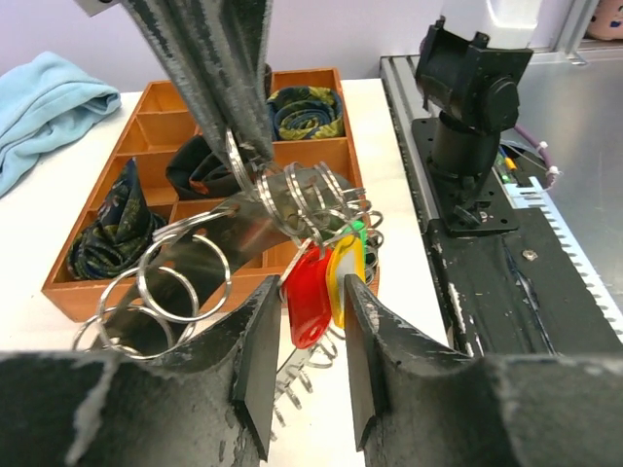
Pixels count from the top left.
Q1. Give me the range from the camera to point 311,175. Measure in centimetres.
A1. 11.5 centimetres

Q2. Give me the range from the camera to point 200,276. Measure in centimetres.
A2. 11.2 centimetres

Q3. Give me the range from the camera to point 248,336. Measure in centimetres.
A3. 8.7 centimetres

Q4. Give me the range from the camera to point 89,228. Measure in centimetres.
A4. 32.2 centimetres

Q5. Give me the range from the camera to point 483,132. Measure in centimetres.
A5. 33.4 centimetres

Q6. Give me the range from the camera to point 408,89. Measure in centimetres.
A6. 55.6 centimetres

